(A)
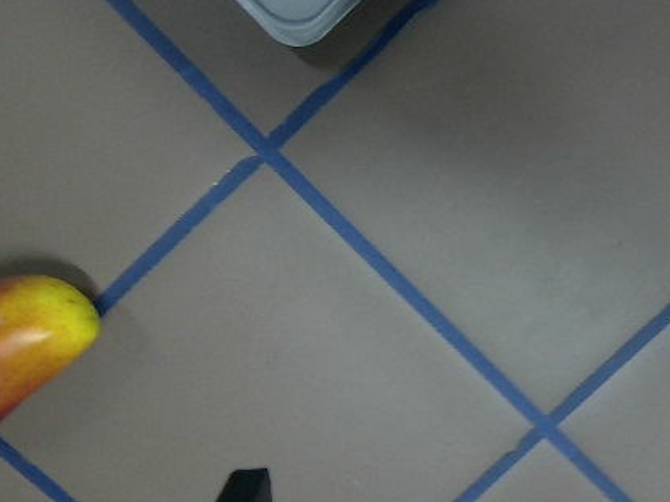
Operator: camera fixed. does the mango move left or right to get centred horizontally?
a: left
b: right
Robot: b: right
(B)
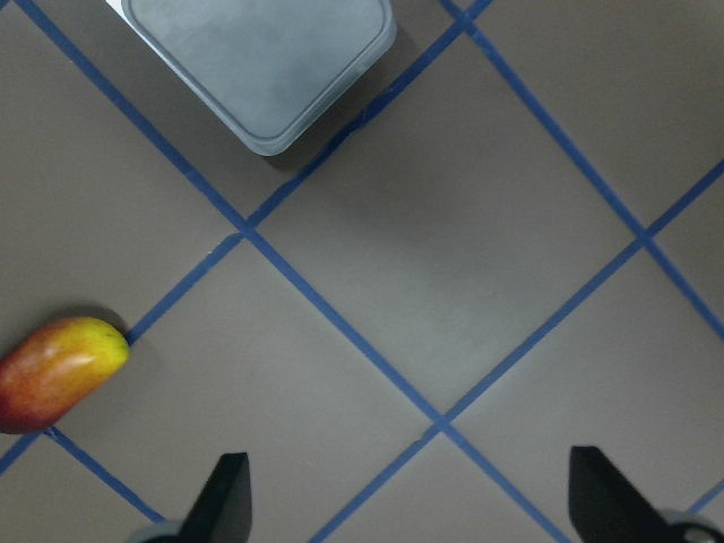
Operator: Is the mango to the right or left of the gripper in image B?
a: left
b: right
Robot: a: left
